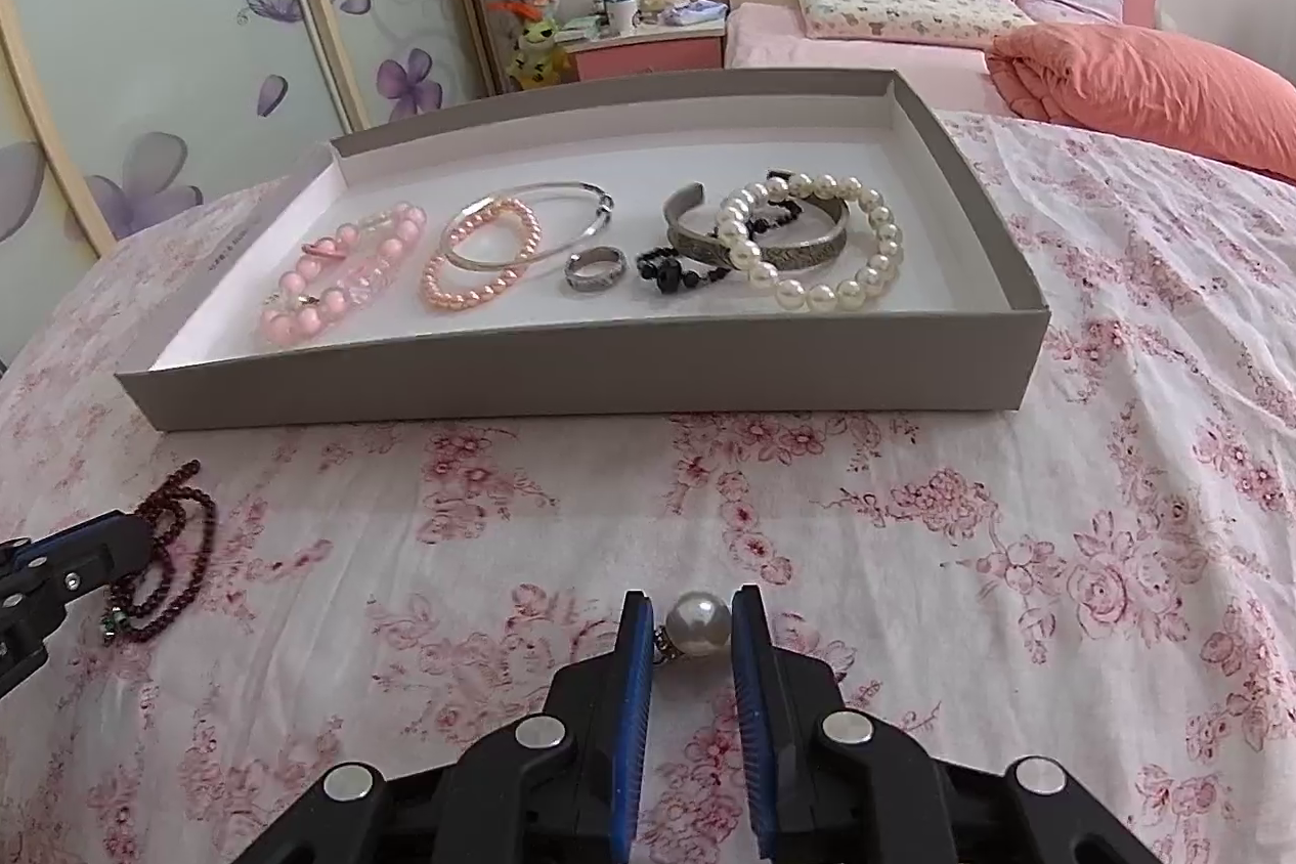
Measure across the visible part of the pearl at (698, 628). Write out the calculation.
True size ≈ 1.3 cm
Opposite edges: (698, 592), (698, 656)
Apparent size = 656 − 592 = 64 px
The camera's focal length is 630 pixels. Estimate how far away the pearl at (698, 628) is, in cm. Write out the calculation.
Depth = focal length × true size / apparent size = 630 × 1.3 / 64 = 12.8 cm
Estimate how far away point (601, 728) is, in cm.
7.6
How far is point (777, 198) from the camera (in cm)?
21.6
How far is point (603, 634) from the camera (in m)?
0.131
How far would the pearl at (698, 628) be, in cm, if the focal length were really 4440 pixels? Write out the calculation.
Depth = focal length × true size / apparent size = 4440 × 1.3 / 64 = 90.2 cm
